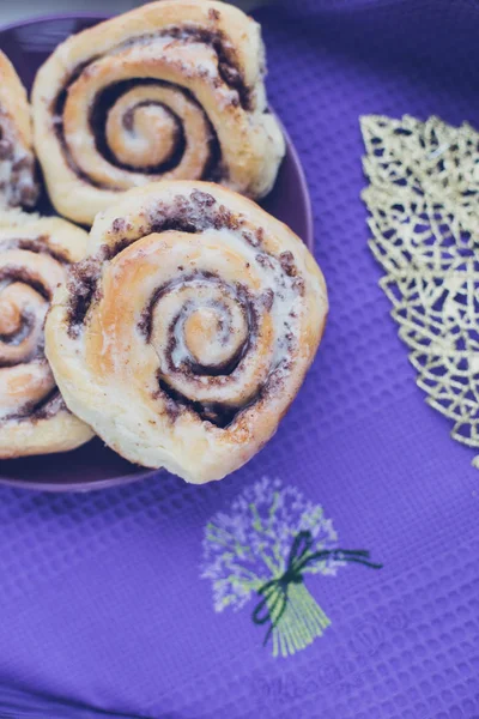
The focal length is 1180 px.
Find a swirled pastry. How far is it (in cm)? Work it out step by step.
Location: (187, 327)
Opposite edges: (151, 466), (223, 188)
Size in pixels = sqrt((223 - 151)^2 + (466 - 188)^2) = 287 px
True size ≈ 8.8 cm
Distance from the camera = focal length * true size / size in pixels = 1180 * 8.8 / 287 = 36.2 cm
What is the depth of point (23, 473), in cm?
39.6
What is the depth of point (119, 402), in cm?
36.1
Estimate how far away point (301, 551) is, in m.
0.421
